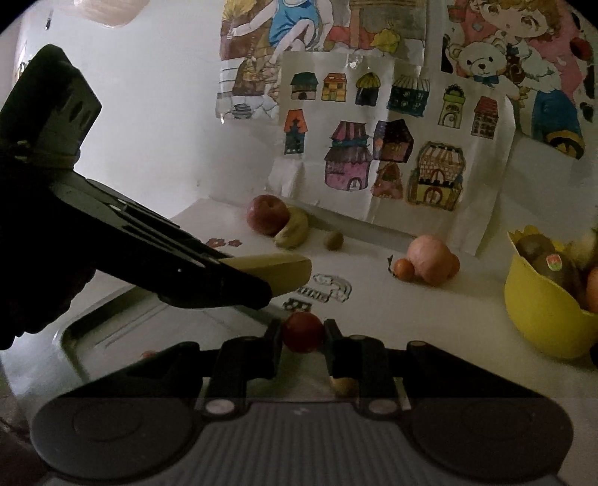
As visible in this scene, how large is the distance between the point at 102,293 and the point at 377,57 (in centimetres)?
50.5

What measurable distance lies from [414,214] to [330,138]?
179 mm

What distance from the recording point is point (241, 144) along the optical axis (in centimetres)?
49.3

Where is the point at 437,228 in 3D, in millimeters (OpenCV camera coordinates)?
(213, -50, 392)

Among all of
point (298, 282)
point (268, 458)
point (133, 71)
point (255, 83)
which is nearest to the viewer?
point (268, 458)

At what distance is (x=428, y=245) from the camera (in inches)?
13.21

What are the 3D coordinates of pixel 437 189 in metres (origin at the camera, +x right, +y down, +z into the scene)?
(0.202, -0.105, 0.364)

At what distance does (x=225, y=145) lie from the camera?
0.508m

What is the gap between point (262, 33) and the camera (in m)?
0.361

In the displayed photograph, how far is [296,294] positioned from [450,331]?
189 mm

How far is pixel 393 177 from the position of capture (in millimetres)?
384

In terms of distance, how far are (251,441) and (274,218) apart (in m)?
0.403

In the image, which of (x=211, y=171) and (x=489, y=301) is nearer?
(x=489, y=301)

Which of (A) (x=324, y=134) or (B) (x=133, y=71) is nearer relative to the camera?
(A) (x=324, y=134)

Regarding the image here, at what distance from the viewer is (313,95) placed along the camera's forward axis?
38.7cm

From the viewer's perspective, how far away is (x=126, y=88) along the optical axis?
0.568 m

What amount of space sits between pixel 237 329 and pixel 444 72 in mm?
428

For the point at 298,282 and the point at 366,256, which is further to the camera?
the point at 366,256

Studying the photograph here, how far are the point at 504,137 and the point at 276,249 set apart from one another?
15.09 inches

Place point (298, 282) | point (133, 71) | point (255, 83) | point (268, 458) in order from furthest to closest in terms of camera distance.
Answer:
point (133, 71) → point (255, 83) → point (298, 282) → point (268, 458)

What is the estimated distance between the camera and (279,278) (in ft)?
0.624

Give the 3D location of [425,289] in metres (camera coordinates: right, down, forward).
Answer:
(0.167, 0.040, 0.344)

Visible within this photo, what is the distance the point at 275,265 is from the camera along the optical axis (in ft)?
0.614
